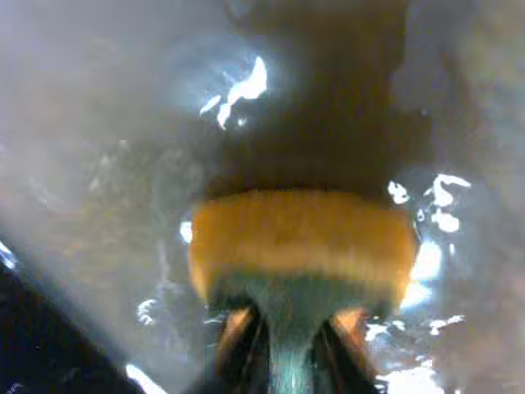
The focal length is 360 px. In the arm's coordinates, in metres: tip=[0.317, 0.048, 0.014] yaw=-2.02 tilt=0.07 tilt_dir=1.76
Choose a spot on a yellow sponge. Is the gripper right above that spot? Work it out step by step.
Yellow sponge: pixel (303, 246)
Where the gripper would land: (288, 325)
Offset right in the picture: about 0.004 m
Offset up in the picture: about 0.024 m
Picture right, in the arm's axes = (cos(yaw), sin(yaw)) = (cos(-2.02), sin(-2.02)) = (-0.434, -0.901)
Picture up, in the arm's axes = (-sin(yaw), cos(yaw)) = (0.901, -0.434)
Move = offset right * picture right + offset up * picture up = 0.004 * (-0.434, -0.901) + 0.024 * (0.901, -0.434) = (0.020, -0.014) m
Target = tip + move = (0.317, 0.048) + (0.020, -0.014) = (0.337, 0.034) m
Distance to move = sqrt(0.020^2 + (-0.014)^2) = 0.024 m
Lined up (within 0.02 m)? 0.024 >= 0.02, so no
